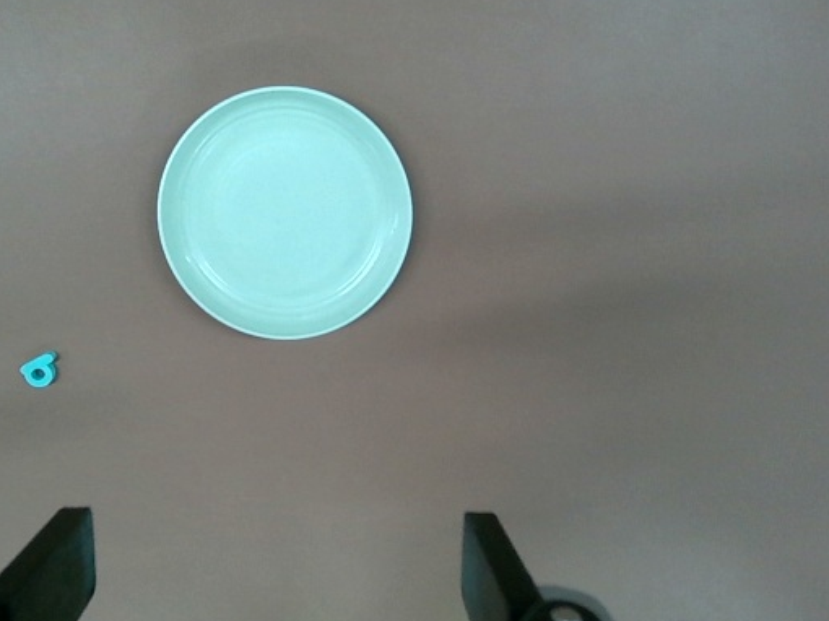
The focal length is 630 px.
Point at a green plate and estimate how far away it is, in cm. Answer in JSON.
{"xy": [285, 215], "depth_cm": 51.1}
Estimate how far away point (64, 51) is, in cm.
47.7
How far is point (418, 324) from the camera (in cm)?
54.3
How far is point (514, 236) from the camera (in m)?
0.525
